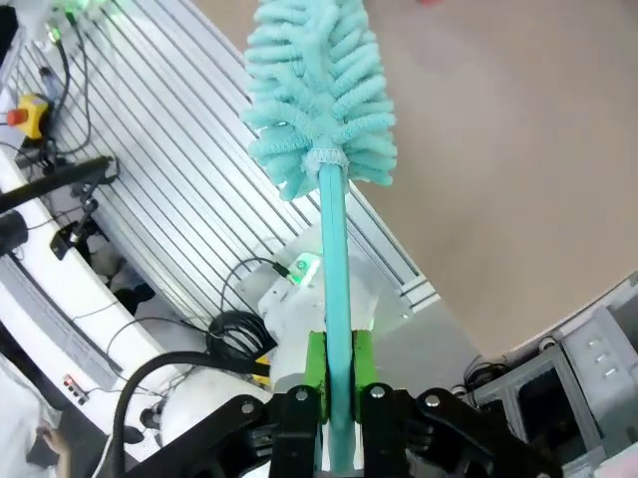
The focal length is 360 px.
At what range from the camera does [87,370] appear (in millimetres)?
737

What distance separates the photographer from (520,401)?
1547mm

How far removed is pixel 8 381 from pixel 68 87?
1.064 m

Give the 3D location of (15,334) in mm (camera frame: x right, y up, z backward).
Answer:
(-890, -259, -826)

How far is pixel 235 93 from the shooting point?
0.530 m

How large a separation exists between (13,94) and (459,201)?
37.80 inches

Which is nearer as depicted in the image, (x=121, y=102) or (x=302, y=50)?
(x=302, y=50)

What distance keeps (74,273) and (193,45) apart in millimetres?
509

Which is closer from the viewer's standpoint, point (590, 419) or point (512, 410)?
point (590, 419)

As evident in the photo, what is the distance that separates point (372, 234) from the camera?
56.5cm

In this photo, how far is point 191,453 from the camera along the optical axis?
0.079m

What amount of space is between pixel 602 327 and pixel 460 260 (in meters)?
1.665

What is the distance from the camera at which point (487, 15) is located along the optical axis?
0.937 ft

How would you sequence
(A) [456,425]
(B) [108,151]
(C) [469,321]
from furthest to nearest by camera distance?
(B) [108,151], (C) [469,321], (A) [456,425]

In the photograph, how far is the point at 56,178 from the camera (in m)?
0.442

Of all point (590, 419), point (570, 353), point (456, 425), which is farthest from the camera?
point (570, 353)

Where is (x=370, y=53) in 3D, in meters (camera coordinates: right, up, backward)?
(0.027, 0.086, -0.142)

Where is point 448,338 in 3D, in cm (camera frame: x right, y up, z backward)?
(70.2, -44.8, -170.0)

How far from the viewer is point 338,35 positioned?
0.475 feet

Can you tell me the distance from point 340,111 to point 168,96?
0.533 metres

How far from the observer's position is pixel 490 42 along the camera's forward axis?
29.9 cm

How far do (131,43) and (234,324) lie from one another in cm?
57.4
